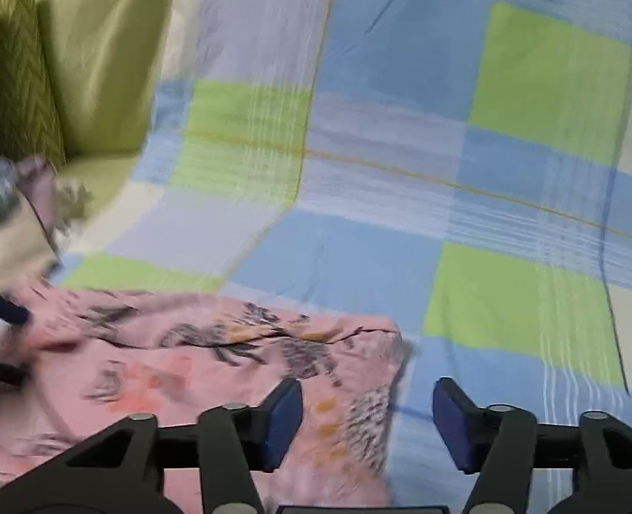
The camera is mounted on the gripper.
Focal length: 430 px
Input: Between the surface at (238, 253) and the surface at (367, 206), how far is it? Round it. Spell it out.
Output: Fifteen centimetres.
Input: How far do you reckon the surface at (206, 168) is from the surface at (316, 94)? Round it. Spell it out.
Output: Sixteen centimetres.
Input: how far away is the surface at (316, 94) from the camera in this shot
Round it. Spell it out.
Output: Forty-five centimetres.
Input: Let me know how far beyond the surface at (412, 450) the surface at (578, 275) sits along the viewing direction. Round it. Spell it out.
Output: Fifteen centimetres.
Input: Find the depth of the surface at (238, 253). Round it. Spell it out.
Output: Forty centimetres.
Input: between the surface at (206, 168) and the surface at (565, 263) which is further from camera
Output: The surface at (206, 168).
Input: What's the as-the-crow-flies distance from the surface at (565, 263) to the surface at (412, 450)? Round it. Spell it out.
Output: Twenty-eight centimetres.
